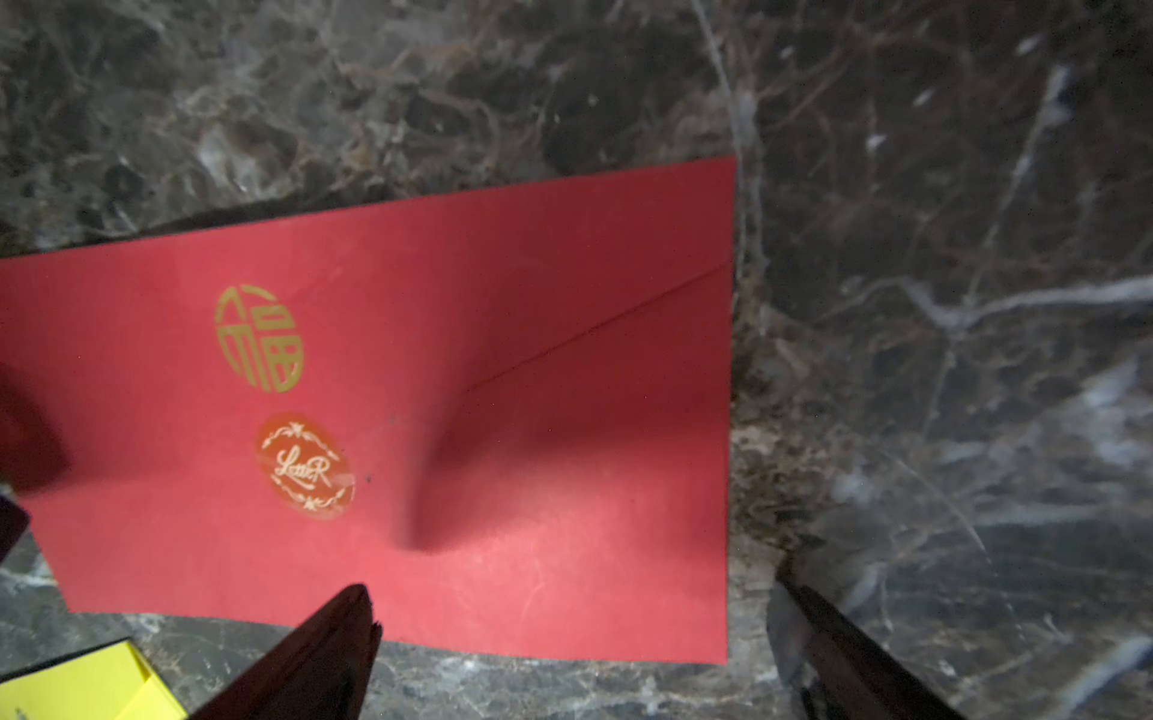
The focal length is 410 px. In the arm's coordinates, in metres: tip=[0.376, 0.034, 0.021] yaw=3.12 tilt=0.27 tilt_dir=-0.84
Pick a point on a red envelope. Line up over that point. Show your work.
Red envelope: at (410, 398)
Spot straight below the gripper: (578, 573)
Offset right in the picture ≈ -0.041 m
Offset up in the picture ≈ 0.042 m
Picture right, in the arm's axes = (cos(yaw), sin(yaw)) = (cos(3.12), sin(3.12)) = (-1.000, 0.022)
Picture up, in the arm's axes = (-sin(yaw), cos(yaw)) = (-0.022, -1.000)
Move = offset right × picture right + offset up × picture up = -0.041 × (-1.000, 0.022) + 0.042 × (-0.022, -1.000) = (0.040, -0.043) m
Goal = tip + move = (0.376, 0.034) + (0.040, -0.043) = (0.416, -0.009) m
Length of the move = √(0.040² + (-0.043)²) = 0.059 m
Lined up before moving (within 0.02 m)? 0.059 ≥ 0.02, so no
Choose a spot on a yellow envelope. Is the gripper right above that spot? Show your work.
Yellow envelope: at (105, 686)
Spot straight below the gripper: (578, 573)
Offset right in the picture ≈ -0.179 m
Offset up in the picture ≈ -0.075 m
Picture right, in the arm's axes = (cos(yaw), sin(yaw)) = (cos(3.12), sin(3.12)) = (-1.000, 0.022)
Picture up, in the arm's axes = (-sin(yaw), cos(yaw)) = (-0.022, -1.000)
Move = offset right × picture right + offset up × picture up = -0.179 × (-1.000, 0.022) + (-0.075) × (-0.022, -1.000) = (0.181, 0.071) m
Goal = tip + move = (0.376, 0.034) + (0.181, 0.071) = (0.557, 0.105) m
Length of the move = √(0.181² + 0.071²) = 0.194 m
Lined up (within 0.02 m)? 0.194 ≥ 0.02, so no
